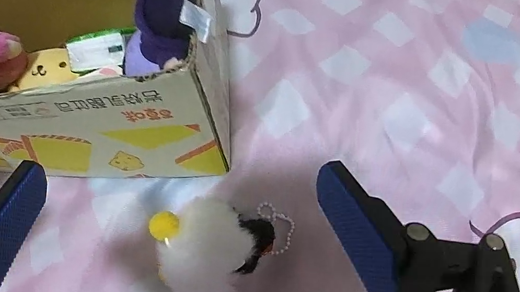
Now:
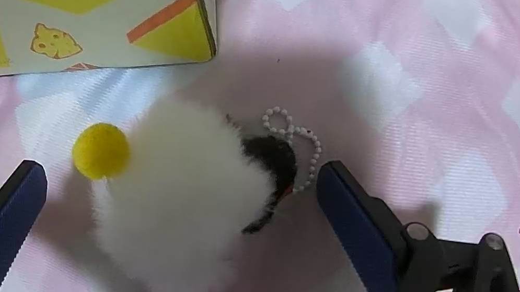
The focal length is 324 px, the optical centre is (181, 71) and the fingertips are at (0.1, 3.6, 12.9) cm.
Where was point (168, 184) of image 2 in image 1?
[197, 246]
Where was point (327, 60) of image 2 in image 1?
[302, 169]
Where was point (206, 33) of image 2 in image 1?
[222, 160]
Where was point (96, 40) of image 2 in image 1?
[155, 162]
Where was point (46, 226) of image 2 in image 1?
[114, 274]
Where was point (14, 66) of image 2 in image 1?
[90, 172]
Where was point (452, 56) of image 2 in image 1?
[394, 158]
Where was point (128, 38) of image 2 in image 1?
[175, 162]
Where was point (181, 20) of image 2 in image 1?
[208, 153]
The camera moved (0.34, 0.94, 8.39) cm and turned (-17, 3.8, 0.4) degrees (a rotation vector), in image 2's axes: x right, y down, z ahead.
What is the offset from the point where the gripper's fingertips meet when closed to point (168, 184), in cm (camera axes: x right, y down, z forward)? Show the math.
Match in image 1: (197, 246)
Lens distortion: too large to triangulate
Depth ≈ 10.7 cm
Right of the camera ≈ -0.4 cm
Down from the camera ≈ 3.9 cm
From the fingertips = (right, down, depth) − fingertips = (-0.4, 3.9, 10.7) − (0.1, 3.6, 12.9) = (-0.5, 0.3, -2.2) cm
Is that point where the fingertips would close? yes
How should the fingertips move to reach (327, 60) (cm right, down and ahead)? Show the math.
Match in image 1: (302, 169)
Lens distortion: large, but it mostly cancels out here
Without the rotation = (302, 169) rotated by (17, -3.8, -0.4) degrees = (274, 68)
Disparity in x = 274 − 327 = -53 px
Pixels from centre = 274 − 181 = 93 px
Depth = (focal length × move right − pixels from centre × move ahead) ÷ disparity = (324 × 0.34 − 93 × 8.39) ÷ (-53) = (110.16 − 780.27) ÷ (-53) = -670.11 ÷ (-53) = 12.6 cm
Right of the camera ≈ 6.1 cm
Down from the camera ≈ -0.5 cm
From the fingertips = (right, down, depth) − fingertips = (6.1, -0.5, 12.6) − (0.1, 3.6, 12.9) = (6.0, -4.1, -0.3) cm
Is that point where the fingertips would close? no
